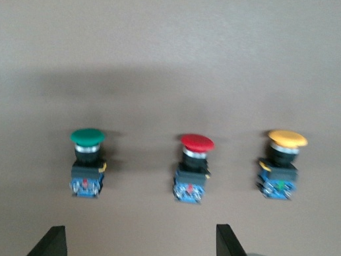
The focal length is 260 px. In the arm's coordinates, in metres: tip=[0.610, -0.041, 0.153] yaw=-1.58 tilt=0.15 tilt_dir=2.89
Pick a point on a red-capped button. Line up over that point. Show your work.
Red-capped button: pixel (194, 168)
Going straight down, the gripper lands at: (152, 152)
Gap right in the picture ≈ 0.049 m
Gap up in the picture ≈ -0.013 m
Picture right, in the arm's axes = (cos(yaw), sin(yaw)) = (cos(-1.58), sin(-1.58)) = (-0.009, -1.000)
Picture up, in the arm's axes = (-sin(yaw), cos(yaw)) = (1.000, -0.009)
Move = gap right · picture right + gap up · picture up = 0.049 · (-0.009, -1.000) + (-0.013) · (1.000, -0.009) = (-0.013, -0.049) m
New position = tip + move = (0.610, -0.041) + (-0.013, -0.049) = (0.597, -0.090) m
Length of the move = √((-0.013)² + (-0.049)²) = 0.051 m
Lined up before moving (within 0.02 m)? 0.051 ≥ 0.02, so no
